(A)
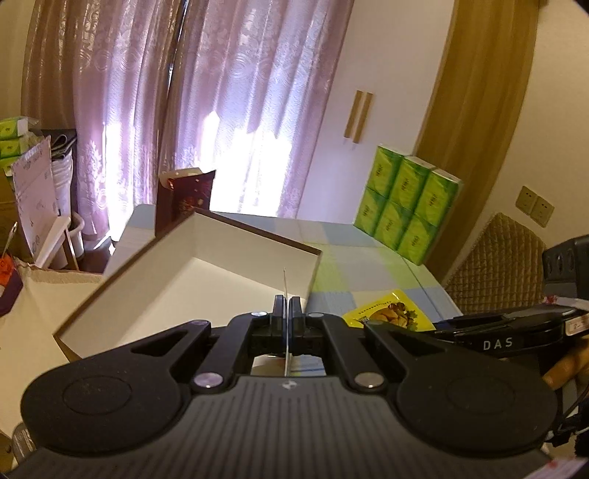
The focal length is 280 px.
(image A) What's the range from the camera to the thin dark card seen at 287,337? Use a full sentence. From where the picture was taken, the thin dark card seen at 287,337 is about 4.0 in away.
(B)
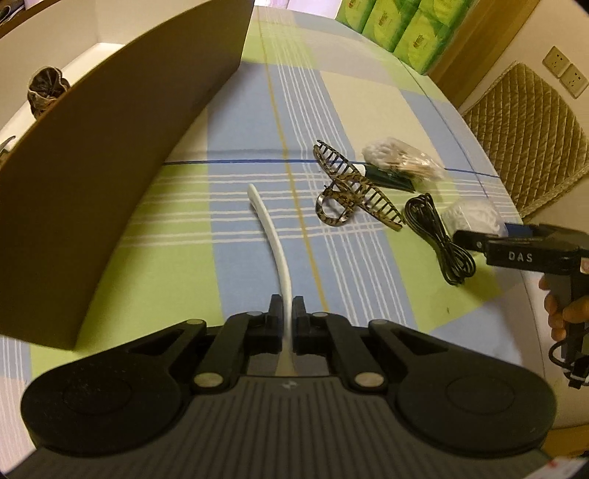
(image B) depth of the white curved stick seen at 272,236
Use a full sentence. The distance between the lens and the white curved stick seen at 272,236 is 7.7 in.
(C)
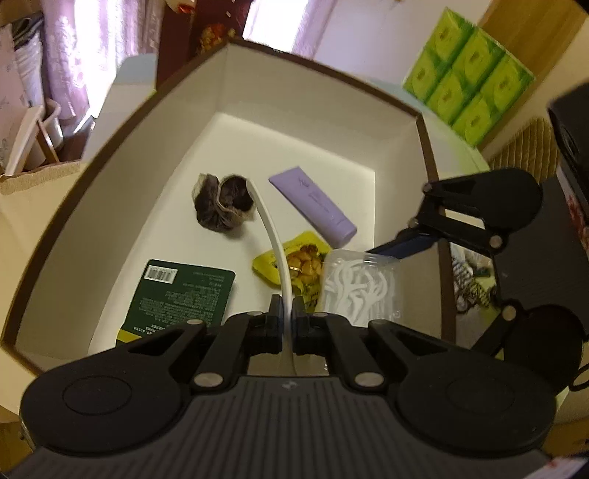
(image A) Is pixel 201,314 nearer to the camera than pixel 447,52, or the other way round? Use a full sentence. Of pixel 447,52 and pixel 201,314, the camera is closer to pixel 201,314.
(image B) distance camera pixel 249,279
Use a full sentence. Pixel 249,279 is at a depth of 7.2 in.
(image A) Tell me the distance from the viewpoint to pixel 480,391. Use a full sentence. Seen from the camera, pixel 480,391 lies at a depth of 1.8 in.
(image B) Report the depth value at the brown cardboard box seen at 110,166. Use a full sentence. The image puts the brown cardboard box seen at 110,166 at a depth of 5.0 in.
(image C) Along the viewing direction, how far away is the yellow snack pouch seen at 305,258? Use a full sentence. In camera coordinates, the yellow snack pouch seen at 305,258 has a depth of 10.2 in.
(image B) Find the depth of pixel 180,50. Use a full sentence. The range from the camera to pixel 180,50 is 5.6 in.
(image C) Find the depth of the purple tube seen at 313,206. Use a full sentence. The image puts the purple tube seen at 313,206 at a depth of 11.4 in.
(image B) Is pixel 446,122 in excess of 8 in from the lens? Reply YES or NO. YES
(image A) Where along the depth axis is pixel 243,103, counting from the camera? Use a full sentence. Measured from the camera, pixel 243,103 is 52.6 in away.
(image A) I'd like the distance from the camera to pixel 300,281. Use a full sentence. From the look of it, pixel 300,281 is 19.8 in from the camera.
